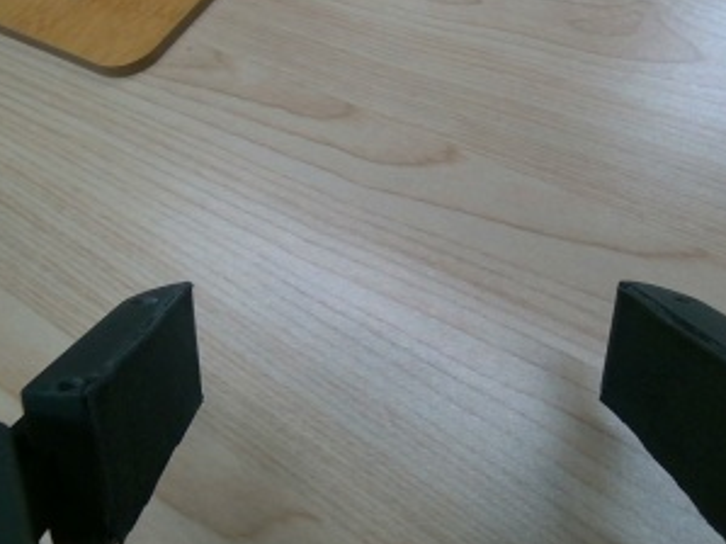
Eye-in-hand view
Along the viewing direction, how far away is the spot at (365,205) (cm)?
=> about 14.0 cm
Along the viewing direction, how far away is the spot at (649,176) (cm)?
=> about 13.5 cm
Along the viewing direction, how far away is the spot at (244,535) (cm)?
=> about 10.8 cm
